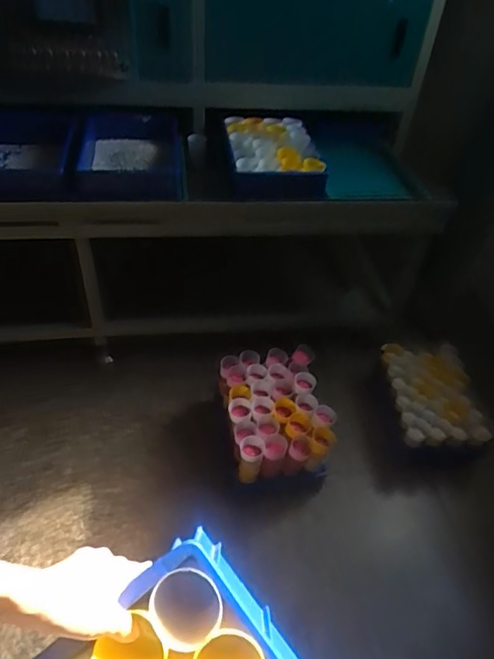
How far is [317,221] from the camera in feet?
4.83

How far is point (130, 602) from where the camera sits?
431 mm

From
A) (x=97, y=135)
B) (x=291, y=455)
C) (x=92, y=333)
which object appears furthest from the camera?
(x=92, y=333)

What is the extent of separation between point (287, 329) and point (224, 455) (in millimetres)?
503

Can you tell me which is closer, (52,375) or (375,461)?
(375,461)

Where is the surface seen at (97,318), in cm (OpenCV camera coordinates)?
(-48.1, -3.5, 160.4)

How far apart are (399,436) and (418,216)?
0.66 m

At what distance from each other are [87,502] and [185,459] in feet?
0.95

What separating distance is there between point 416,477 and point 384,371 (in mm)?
335

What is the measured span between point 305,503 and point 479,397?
66.5 cm

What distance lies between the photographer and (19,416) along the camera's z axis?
1.50 metres

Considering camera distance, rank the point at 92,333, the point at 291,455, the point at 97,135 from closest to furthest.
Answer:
the point at 291,455, the point at 97,135, the point at 92,333

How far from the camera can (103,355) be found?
166.4 centimetres

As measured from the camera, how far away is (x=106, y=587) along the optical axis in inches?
16.97

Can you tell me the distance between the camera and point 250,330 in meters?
1.73

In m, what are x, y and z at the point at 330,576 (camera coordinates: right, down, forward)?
(0.236, 0.695, 1.404)

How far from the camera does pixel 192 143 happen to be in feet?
5.22

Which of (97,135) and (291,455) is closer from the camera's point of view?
(291,455)

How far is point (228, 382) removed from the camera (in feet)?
4.64

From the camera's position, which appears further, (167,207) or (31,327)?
(31,327)

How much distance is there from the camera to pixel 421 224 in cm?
150.0

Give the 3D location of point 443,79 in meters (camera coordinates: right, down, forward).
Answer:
(0.628, -0.800, 1.592)

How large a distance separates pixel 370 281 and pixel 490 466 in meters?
0.71
